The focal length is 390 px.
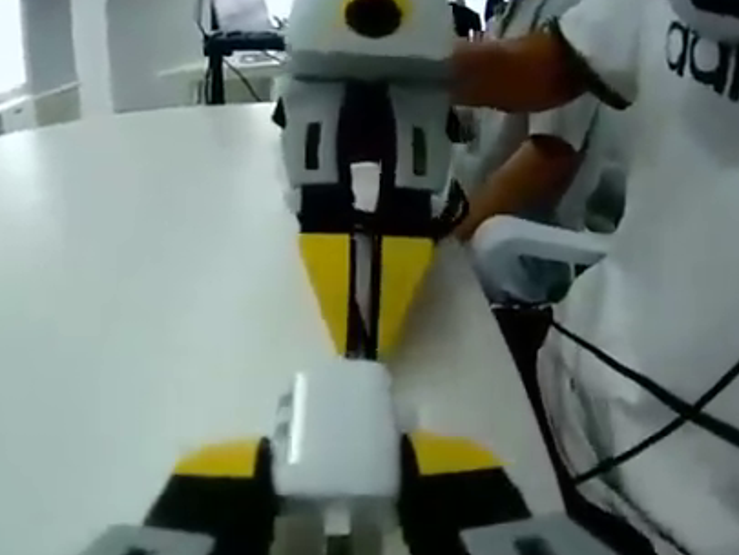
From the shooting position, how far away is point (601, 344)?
0.28 meters

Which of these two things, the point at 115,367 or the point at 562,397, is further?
the point at 562,397

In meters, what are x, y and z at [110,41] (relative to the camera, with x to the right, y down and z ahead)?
(-3.305, -3.085, 3.436)

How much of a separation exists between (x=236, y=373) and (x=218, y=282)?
0.07 meters

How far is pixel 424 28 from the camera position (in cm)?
13.7

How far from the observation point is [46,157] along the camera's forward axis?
0.42m

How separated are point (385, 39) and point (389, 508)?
168mm

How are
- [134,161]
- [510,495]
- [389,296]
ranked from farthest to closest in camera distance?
[134,161]
[389,296]
[510,495]

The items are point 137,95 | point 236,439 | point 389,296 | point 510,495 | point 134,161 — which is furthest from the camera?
point 137,95

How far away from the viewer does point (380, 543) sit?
0.10 meters

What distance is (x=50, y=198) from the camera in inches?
11.56

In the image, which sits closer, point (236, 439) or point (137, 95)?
point (236, 439)

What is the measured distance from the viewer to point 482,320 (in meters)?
0.20

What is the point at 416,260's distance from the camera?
0.15 metres

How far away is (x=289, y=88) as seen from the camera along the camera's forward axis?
0.541 feet

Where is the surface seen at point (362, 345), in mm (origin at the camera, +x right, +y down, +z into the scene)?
(-3, 28, 158)

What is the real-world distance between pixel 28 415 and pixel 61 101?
4.23 m

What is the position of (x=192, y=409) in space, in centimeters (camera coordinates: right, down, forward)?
(-6.9, 5.4, 13.6)

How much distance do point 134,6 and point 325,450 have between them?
5.53m

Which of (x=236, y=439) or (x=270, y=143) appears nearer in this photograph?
(x=236, y=439)

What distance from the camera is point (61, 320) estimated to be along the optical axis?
16.2 centimetres

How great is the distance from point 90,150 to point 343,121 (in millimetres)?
489

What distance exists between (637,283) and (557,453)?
0.500ft
